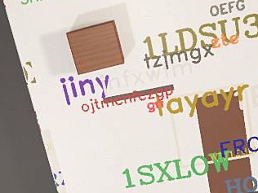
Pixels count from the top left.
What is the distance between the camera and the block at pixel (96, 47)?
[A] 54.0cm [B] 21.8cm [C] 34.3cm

[B] 21.8cm

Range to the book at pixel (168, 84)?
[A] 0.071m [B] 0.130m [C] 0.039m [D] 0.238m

[D] 0.238m

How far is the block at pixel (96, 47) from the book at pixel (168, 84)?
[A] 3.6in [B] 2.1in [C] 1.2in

[B] 2.1in

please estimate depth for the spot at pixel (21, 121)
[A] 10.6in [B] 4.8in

[A] 10.6in

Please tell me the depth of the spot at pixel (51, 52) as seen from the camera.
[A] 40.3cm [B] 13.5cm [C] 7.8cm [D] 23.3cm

[D] 23.3cm

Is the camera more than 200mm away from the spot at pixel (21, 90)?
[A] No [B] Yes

[B] Yes

